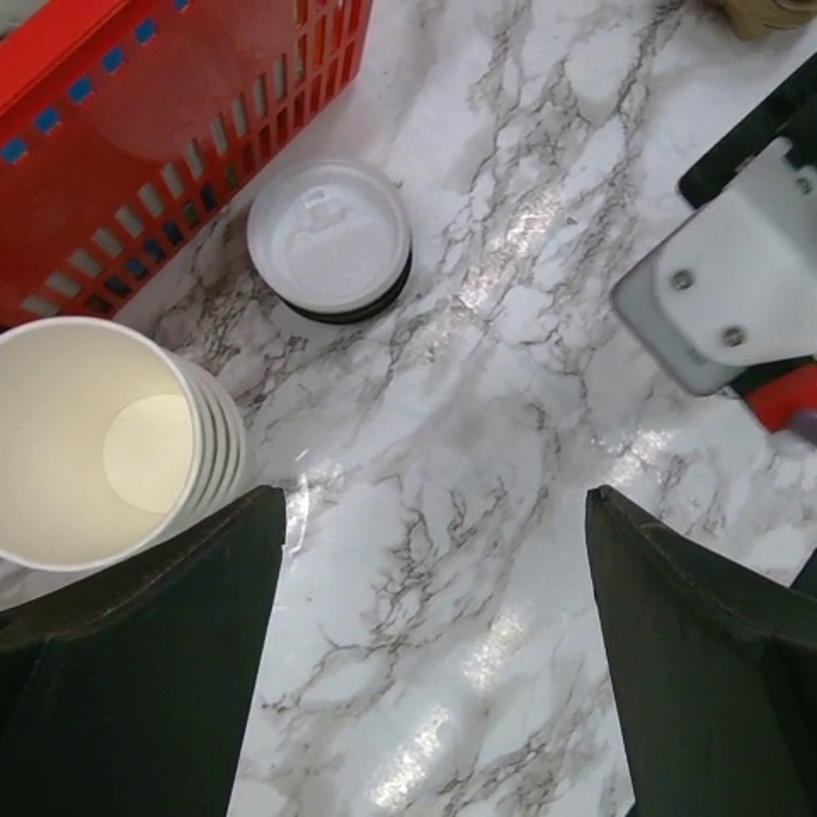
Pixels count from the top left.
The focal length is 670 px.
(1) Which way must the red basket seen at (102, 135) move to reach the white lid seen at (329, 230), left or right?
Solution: right
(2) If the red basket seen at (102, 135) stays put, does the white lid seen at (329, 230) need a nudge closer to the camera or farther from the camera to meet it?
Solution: closer
